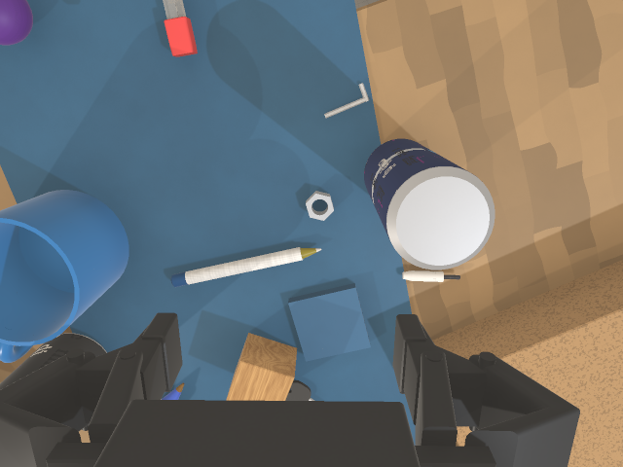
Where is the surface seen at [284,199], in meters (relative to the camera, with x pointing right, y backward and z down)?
(-0.021, -0.360, -0.026)

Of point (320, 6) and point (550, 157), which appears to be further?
point (550, 157)

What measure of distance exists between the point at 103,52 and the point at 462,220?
27.4 centimetres

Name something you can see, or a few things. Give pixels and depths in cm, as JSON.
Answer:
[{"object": "plug", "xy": [427, 276], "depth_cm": 36.8}, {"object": "hex key", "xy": [351, 104], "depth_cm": 33.5}, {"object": "pen", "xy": [241, 266], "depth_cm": 36.6}, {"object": "can", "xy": [428, 204], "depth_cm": 22.2}, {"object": "nut", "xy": [316, 213], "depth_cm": 35.6}, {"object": "block", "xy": [263, 371], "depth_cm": 35.6}]

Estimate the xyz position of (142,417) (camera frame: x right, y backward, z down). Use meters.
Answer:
(-0.032, -0.089, 0.036)

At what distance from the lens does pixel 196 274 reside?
0.369m

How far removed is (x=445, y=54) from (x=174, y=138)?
0.206 metres

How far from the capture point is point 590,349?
1.086 feet

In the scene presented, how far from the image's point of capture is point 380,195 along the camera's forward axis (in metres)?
0.258

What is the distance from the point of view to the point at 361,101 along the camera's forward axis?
0.334 meters

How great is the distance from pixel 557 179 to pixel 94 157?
353mm

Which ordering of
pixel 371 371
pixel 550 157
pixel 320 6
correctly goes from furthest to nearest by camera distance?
pixel 371 371, pixel 550 157, pixel 320 6

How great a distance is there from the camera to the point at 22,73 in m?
0.335

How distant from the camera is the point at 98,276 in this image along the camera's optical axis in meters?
0.324

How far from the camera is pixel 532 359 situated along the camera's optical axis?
33.4 cm

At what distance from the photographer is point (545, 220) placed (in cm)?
36.3

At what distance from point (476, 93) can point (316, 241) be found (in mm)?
161
